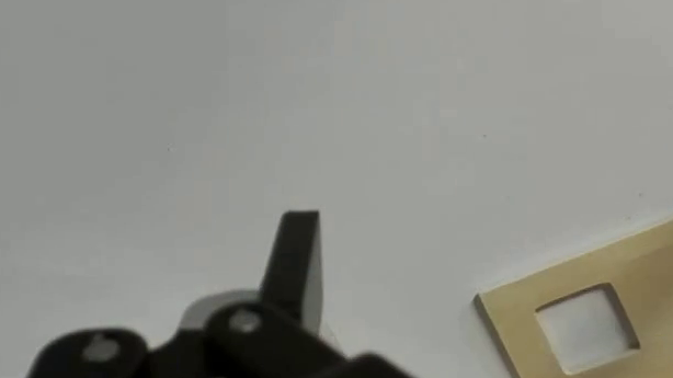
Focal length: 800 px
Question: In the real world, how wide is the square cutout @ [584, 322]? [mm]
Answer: 35 mm

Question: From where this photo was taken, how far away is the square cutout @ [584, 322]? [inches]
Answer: 13.6 in

